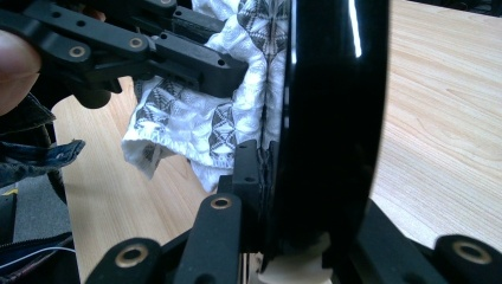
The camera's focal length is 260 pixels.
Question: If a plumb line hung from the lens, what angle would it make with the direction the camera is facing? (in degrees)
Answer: 43

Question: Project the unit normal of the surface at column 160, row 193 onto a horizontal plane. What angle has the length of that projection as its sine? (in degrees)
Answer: 0

